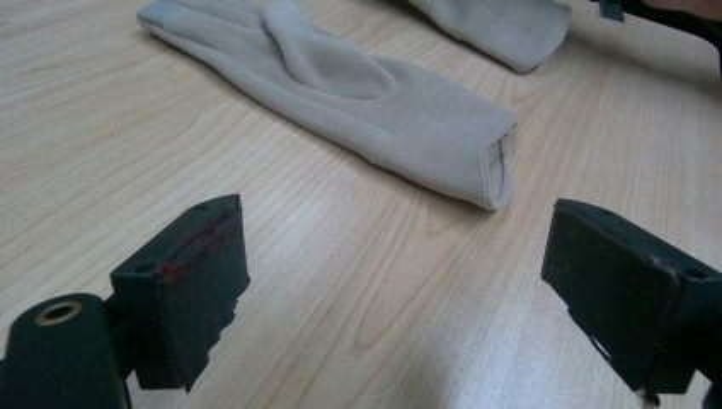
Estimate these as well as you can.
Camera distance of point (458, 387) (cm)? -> The depth is 12.1 cm.
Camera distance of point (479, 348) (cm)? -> The depth is 13.0 cm.
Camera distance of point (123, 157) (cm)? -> The depth is 16.7 cm.
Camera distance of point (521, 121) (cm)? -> The depth is 22.1 cm.
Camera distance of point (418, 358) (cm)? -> The depth is 12.5 cm.
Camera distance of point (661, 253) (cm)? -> The depth is 6.8 cm.
